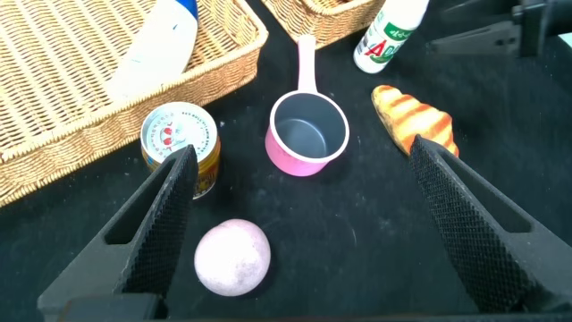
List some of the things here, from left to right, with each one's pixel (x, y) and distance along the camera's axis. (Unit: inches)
1. wicker basket: [57, 57], 12.6 in
2. white and blue object: [161, 51], 12.7 in
3. gold tin can: [170, 127], 9.4 in
4. pink round ball: [233, 257], 9.7 in
5. pink saucepan: [307, 131], 14.2 in
6. wicker basket: [329, 21], 15.1 in
7. white plastic bottle: [396, 20], 13.8 in

